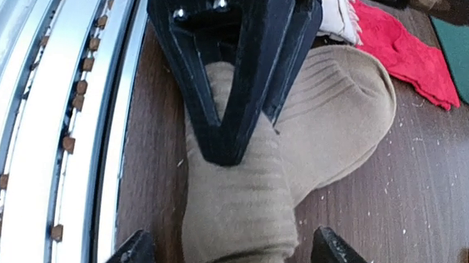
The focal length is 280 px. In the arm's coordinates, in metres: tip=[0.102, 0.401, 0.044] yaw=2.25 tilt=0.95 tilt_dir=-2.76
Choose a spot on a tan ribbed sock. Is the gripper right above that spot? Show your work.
Tan ribbed sock: at (337, 114)
Spot straight below the gripper: (234, 245)
Gap right in the picture ~ 0.084 m
Gap up in the picture ~ 0.074 m
Picture right, in the arm's axes = (cos(yaw), sin(yaw)) = (cos(2.25), sin(2.25)) = (-0.628, 0.778)
Picture up, in the arm's axes = (-sin(yaw), cos(yaw)) = (-0.778, -0.628)
Move = gap right * picture right + gap up * picture up = 0.084 * (-0.628, 0.778) + 0.074 * (-0.778, -0.628) = (-0.110, 0.019) m
Goal = tip + move = (0.102, 0.401) + (-0.110, 0.019) = (-0.008, 0.420) m
Length of the move = sqrt((-0.110)**2 + 0.019**2) = 0.112 m
Lined up (within 0.02 m)? 0.112 >= 0.02, so no
